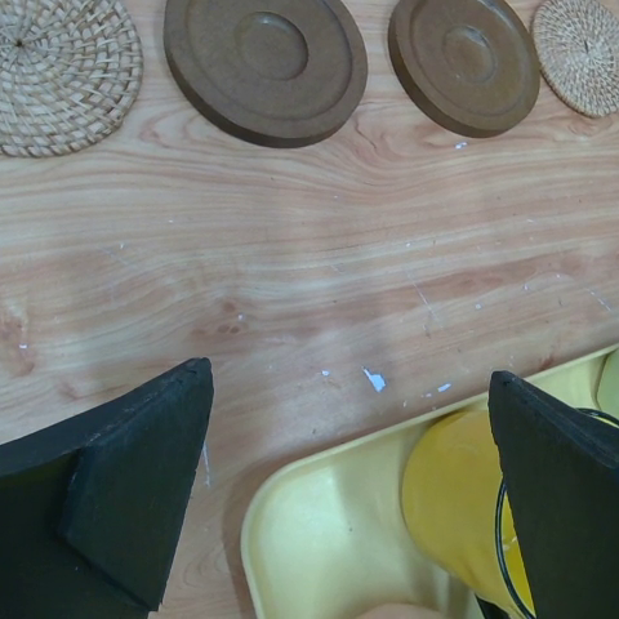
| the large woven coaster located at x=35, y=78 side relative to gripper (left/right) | Left. |
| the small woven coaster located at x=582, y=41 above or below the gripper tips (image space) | Above. |
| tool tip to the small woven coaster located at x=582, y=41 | 35.5 cm. |
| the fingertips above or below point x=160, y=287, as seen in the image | Below. |
